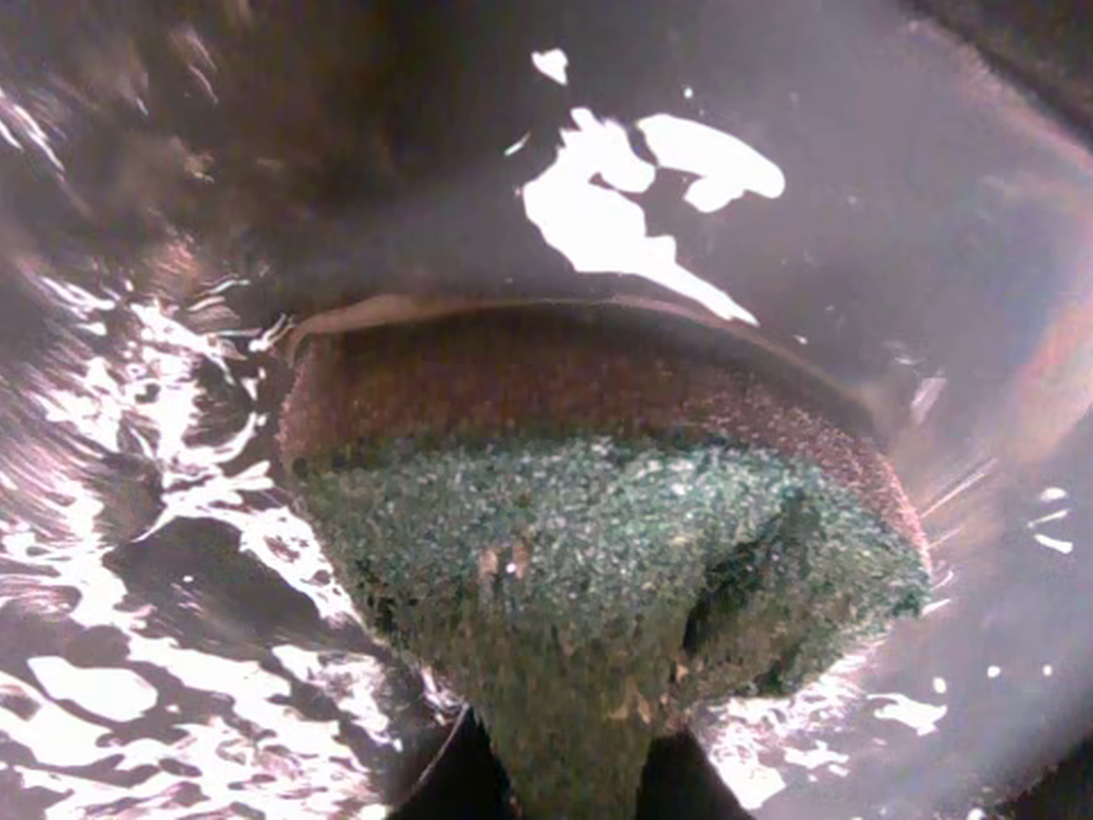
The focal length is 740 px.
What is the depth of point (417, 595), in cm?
6.8
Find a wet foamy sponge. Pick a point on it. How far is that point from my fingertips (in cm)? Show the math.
Where the fingertips would meet: at (562, 675), depth ≈ 9.5 cm
Wet foamy sponge: at (615, 534), depth ≈ 6.5 cm
Forward = object depth - fingertip depth = 6.5 - 9.5 = -3.0 cm
Right of the fingertips ≈ 0.5 cm
Down from the fingertips ≈ -2.3 cm
Distance = √(forward² + right² + down²) = √((-3.0)² + 0.5² + (-2.3)²) = 3.8 cm
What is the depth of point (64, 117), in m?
0.058
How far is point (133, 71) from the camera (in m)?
0.057
